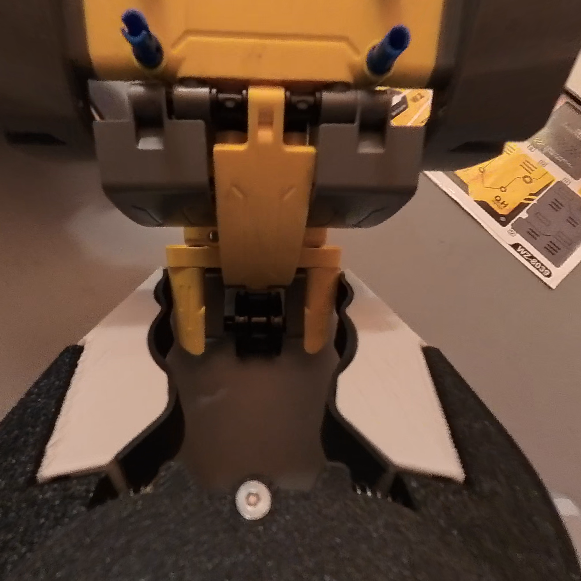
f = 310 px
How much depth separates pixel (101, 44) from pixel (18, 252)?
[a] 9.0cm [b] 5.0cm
a
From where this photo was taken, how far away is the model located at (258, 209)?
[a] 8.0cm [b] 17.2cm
a
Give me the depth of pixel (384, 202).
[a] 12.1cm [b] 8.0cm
b
